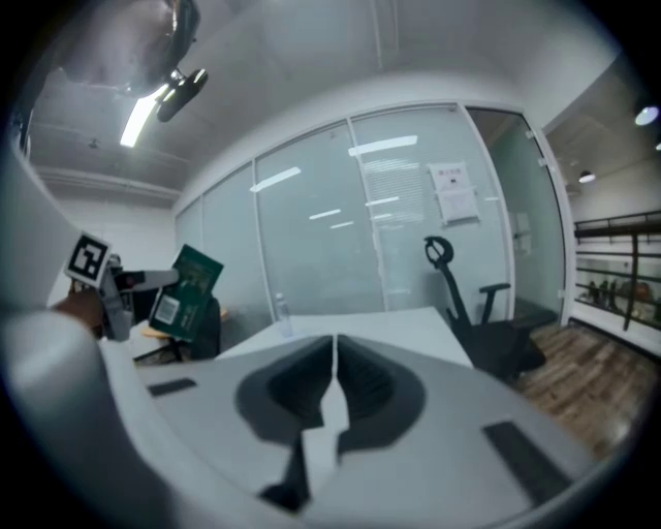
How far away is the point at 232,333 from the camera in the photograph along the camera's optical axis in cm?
170.8

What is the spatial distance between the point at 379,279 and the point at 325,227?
0.597 metres

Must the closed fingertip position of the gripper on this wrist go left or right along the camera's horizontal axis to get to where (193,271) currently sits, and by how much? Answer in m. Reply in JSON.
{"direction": "left", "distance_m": 0.241}

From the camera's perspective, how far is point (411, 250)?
3.530 ft

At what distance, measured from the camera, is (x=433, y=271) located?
1034 millimetres

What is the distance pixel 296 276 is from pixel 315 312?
36.2cm

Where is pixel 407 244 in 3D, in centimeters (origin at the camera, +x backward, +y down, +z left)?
(-108.2, -12.4, -54.1)

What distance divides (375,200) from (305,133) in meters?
1.008

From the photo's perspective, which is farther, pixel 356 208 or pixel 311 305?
pixel 311 305

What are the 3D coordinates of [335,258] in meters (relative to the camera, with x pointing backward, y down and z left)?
(-1.247, -0.019, -0.007)

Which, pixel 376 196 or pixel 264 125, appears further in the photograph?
pixel 264 125

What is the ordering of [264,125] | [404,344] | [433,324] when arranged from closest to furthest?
1. [404,344]
2. [433,324]
3. [264,125]

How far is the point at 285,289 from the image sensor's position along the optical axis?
1.408 m

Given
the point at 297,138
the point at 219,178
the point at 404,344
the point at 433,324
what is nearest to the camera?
the point at 404,344

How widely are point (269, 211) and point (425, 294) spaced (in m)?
1.569

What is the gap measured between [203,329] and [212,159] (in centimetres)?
247.4

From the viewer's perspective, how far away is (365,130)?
111.3 cm

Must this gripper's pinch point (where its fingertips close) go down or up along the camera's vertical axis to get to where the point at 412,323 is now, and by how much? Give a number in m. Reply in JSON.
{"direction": "down", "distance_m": 0.245}

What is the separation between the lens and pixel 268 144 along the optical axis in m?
1.435

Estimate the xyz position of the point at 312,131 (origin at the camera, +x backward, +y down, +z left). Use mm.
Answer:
(-1253, -1269, 215)

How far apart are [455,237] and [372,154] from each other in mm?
927

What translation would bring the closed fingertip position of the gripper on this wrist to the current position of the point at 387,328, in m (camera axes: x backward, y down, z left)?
(-0.573, 0.264, -0.260)

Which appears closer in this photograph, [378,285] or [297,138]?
[378,285]

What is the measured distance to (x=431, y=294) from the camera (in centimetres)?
104.3

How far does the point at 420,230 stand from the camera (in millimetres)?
1048

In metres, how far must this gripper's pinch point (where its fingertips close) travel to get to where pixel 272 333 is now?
0.874

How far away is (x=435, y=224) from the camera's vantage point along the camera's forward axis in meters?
1.014
